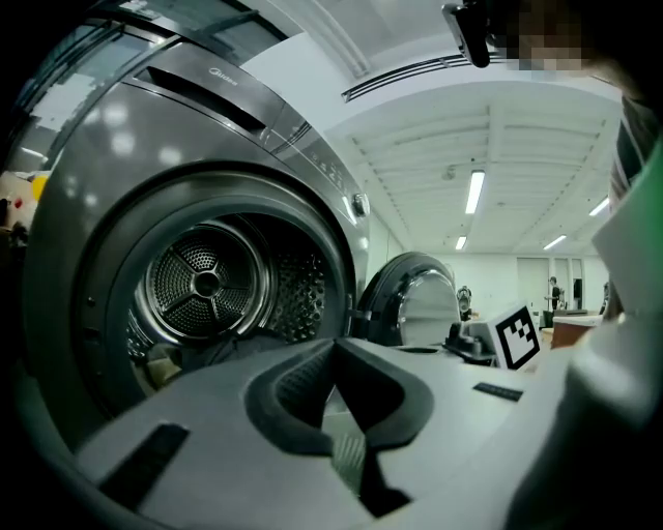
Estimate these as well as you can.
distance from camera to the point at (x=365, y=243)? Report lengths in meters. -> 0.434 m.
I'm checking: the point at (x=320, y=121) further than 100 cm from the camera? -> Yes.
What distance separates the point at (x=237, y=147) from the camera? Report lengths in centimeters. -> 14.0 cm.
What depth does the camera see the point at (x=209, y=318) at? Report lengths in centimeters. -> 49.2 cm.
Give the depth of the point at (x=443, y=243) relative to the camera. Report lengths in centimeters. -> 469.0 cm.
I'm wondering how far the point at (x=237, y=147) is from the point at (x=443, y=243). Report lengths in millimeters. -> 6036 mm.
